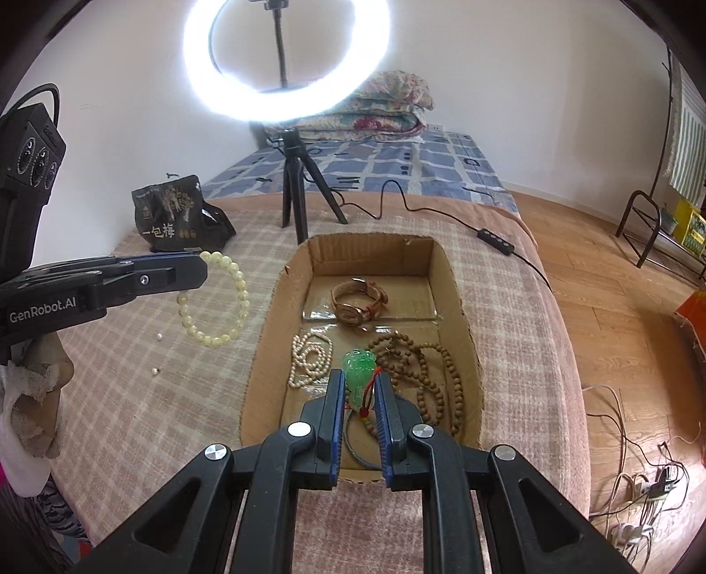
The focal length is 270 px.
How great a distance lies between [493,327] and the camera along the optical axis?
290 millimetres

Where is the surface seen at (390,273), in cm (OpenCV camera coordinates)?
(4.6, -4.3, 35.4)

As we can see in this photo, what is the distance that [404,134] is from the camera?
942mm

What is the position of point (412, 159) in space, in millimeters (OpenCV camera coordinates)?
(190, -492, 796)

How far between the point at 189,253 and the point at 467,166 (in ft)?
2.97

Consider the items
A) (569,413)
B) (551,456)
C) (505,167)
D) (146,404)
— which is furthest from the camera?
(505,167)

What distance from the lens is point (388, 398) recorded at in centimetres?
9.5

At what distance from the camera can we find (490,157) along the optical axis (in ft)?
4.20

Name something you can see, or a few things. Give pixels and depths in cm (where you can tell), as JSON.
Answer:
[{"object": "watch", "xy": [358, 302]}, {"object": "green pendant", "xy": [360, 375], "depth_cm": 12.1}, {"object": "cardboard box", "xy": [459, 309], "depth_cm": 24.0}]

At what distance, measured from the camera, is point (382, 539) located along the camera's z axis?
6.05 inches

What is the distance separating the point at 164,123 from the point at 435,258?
0.90 meters

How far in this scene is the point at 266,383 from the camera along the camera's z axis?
0.22 meters

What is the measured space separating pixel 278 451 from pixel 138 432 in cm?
29.2

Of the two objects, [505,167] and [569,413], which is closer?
[569,413]

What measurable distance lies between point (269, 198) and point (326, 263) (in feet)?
1.10

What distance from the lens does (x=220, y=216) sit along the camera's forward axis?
1.389 ft

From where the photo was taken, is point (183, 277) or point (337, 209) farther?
point (337, 209)

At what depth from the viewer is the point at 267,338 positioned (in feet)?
0.77
